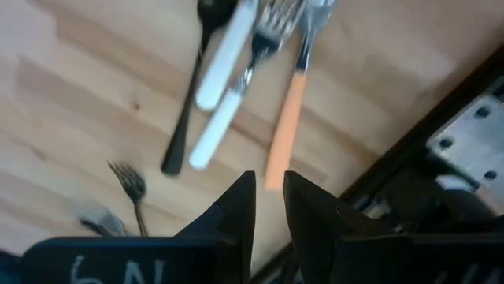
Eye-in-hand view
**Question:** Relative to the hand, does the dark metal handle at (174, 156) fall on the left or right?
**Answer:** left

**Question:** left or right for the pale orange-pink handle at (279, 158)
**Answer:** right

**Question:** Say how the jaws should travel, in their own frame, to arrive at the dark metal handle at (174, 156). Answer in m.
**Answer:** left 0.08 m, then down 0.04 m, then forward 0.12 m

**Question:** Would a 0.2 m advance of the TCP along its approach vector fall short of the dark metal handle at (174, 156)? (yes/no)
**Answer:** no

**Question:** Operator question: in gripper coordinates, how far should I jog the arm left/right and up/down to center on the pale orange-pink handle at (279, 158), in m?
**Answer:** right 0.01 m, then down 0.04 m

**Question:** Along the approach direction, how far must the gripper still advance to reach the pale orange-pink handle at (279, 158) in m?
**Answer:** approximately 0.11 m

